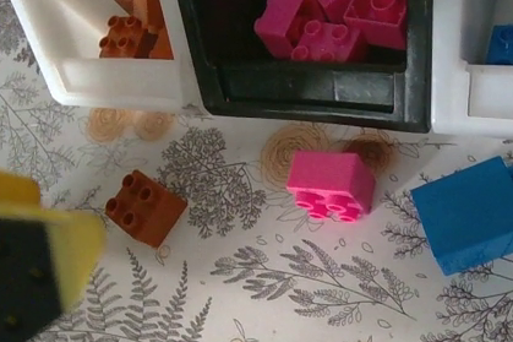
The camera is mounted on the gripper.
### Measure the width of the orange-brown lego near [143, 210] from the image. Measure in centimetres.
3.5 centimetres

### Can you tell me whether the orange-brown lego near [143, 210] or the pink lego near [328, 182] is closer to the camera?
the pink lego

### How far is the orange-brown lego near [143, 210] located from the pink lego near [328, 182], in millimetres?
113 millimetres

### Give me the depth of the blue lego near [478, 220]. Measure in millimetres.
184 millimetres

